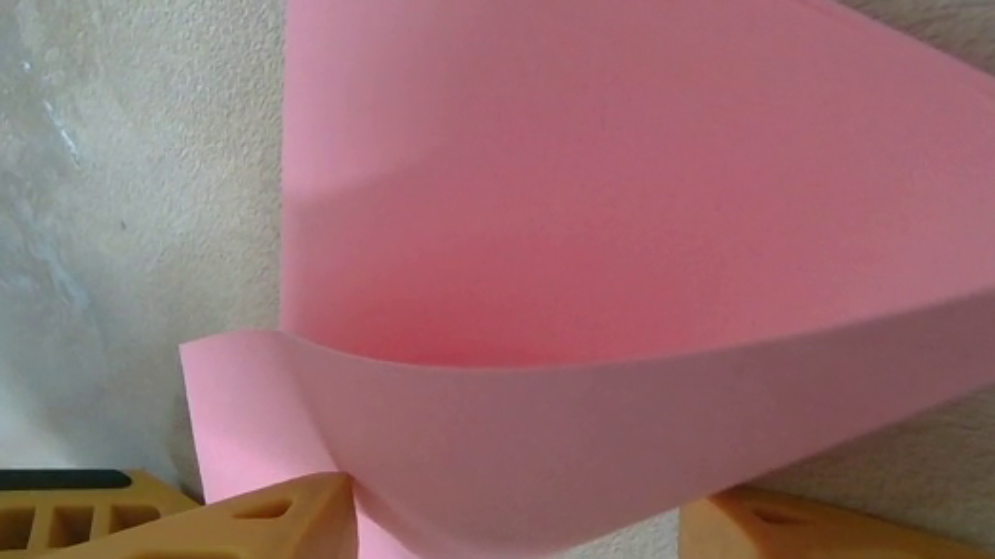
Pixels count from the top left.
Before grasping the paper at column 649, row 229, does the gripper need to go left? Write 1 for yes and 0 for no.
0
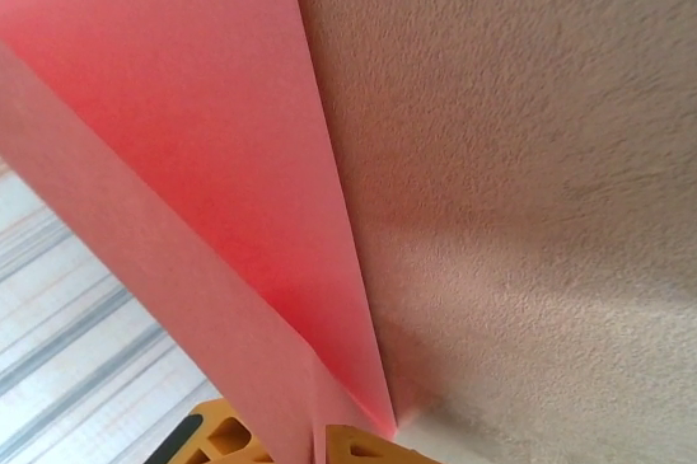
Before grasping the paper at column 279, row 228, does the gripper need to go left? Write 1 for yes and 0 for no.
1
